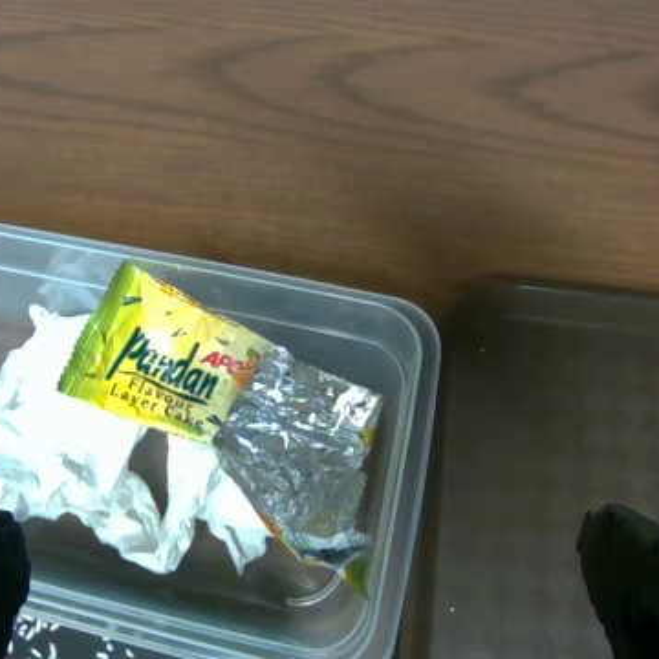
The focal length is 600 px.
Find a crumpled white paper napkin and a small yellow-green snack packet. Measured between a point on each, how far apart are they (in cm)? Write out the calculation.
Crumpled white paper napkin: pixel (75, 480), depth: about 25.2 cm
Small yellow-green snack packet: pixel (167, 363), depth: about 24.2 cm
Gap in the image plane: about 6.5 cm
Depth gap = 25.2 - 24.2 = 1.0 cm
Total distance = sqrt(gap in the image plane^2 + depth gap^2) = sqrt(6.5^2 + 1.0^2) = 6.6 cm
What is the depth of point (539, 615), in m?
0.262
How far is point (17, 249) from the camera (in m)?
0.260
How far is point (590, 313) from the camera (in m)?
0.315
